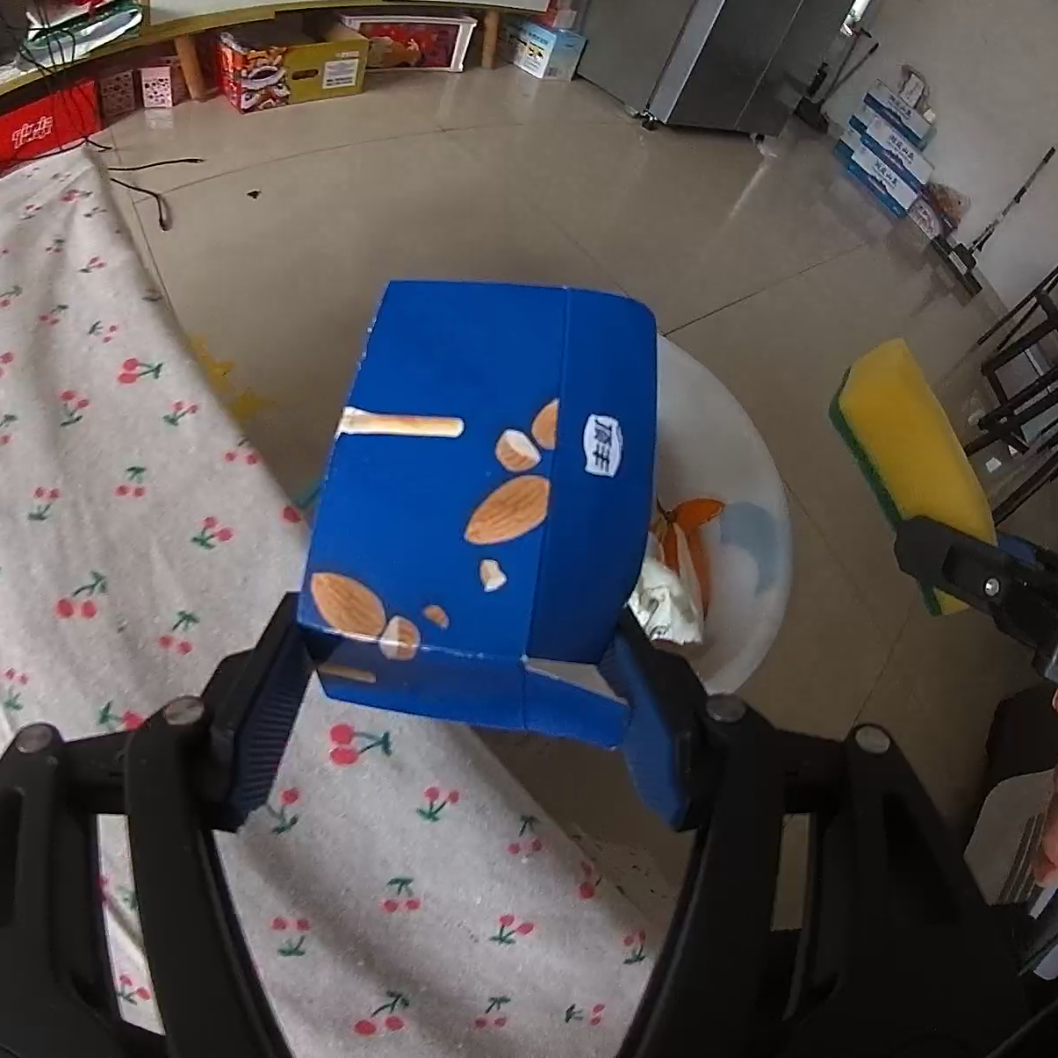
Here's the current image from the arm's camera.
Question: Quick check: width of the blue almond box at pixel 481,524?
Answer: Approximately 0.066 metres

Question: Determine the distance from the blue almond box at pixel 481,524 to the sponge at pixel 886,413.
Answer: Approximately 0.124 metres

